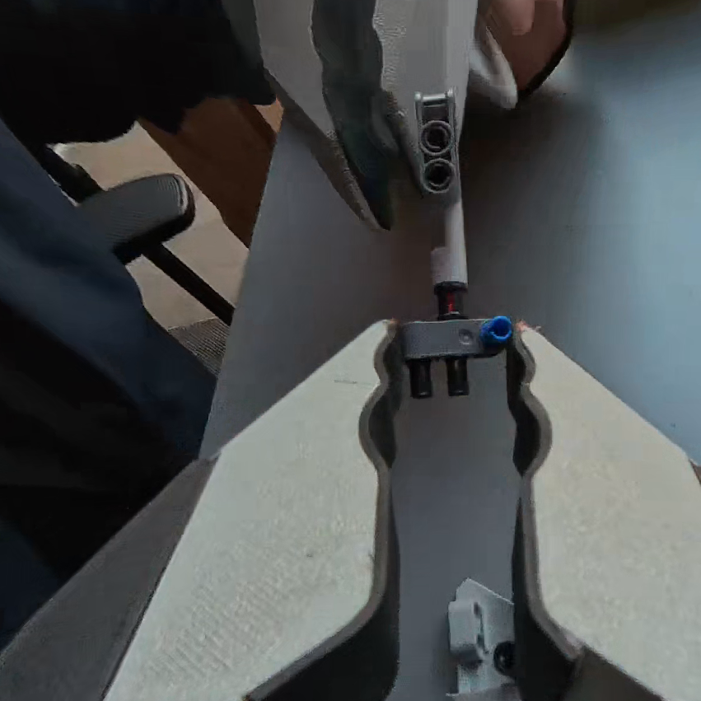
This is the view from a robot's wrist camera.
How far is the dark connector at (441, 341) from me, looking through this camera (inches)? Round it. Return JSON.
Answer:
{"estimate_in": 6}
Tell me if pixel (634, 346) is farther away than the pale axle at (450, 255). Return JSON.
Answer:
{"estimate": true}
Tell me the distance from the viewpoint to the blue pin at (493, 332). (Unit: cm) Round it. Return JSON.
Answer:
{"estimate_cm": 14}
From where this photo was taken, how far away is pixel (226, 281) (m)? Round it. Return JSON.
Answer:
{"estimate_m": 1.64}
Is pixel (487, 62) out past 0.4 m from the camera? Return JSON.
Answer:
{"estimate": false}
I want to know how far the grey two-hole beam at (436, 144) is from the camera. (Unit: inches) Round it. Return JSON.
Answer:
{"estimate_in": 6}
